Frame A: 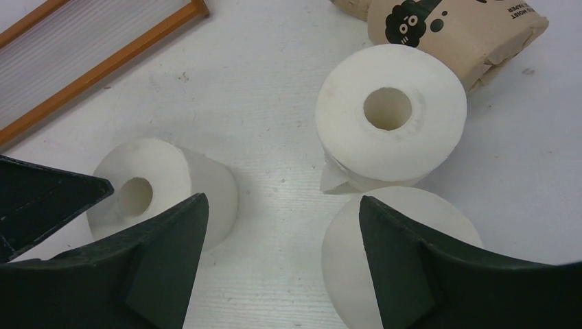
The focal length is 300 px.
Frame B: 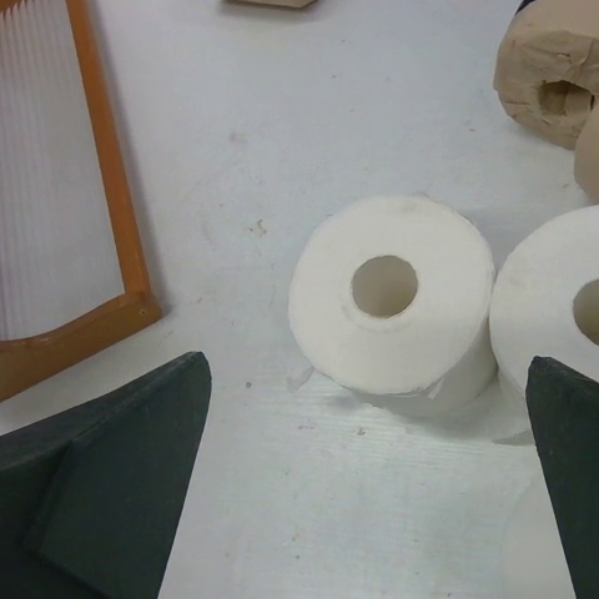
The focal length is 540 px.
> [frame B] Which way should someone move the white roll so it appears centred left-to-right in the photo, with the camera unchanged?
left
